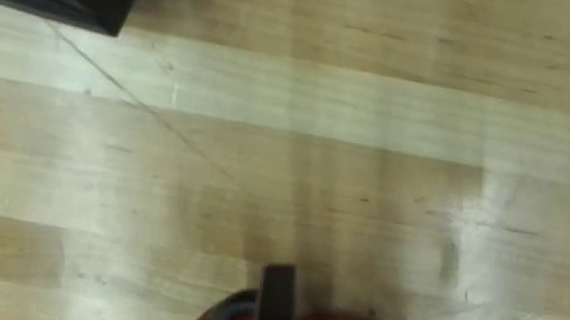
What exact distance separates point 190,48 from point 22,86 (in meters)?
0.064

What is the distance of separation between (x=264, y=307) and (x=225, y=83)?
0.467 feet

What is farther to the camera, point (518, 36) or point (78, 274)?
point (78, 274)

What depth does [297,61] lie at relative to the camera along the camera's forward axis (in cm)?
26.2

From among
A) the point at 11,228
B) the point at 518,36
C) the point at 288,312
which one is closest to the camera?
the point at 288,312

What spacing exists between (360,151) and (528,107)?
0.064m

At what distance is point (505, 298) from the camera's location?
26.8 cm

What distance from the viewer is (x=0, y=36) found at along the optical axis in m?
0.268

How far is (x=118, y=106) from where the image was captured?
26.8 cm

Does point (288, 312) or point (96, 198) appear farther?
point (96, 198)

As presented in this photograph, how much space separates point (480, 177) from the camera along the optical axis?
0.263 metres

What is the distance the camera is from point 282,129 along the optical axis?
266mm

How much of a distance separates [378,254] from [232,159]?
0.067 metres

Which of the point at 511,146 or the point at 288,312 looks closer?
the point at 288,312

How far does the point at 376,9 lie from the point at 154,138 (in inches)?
3.72

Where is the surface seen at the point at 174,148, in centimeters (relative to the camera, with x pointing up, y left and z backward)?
(0.4, 4.1, -26.9)

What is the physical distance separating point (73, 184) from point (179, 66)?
6.1 cm

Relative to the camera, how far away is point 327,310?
273 mm

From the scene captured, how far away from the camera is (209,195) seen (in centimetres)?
27.0

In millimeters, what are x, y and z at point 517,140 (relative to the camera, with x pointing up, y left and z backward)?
(7, -87, -261)

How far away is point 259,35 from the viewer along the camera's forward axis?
26.2 cm

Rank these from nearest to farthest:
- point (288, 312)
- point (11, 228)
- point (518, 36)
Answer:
point (288, 312) < point (518, 36) < point (11, 228)

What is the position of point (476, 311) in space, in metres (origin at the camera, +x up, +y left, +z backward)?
(-0.060, -0.075, -0.269)
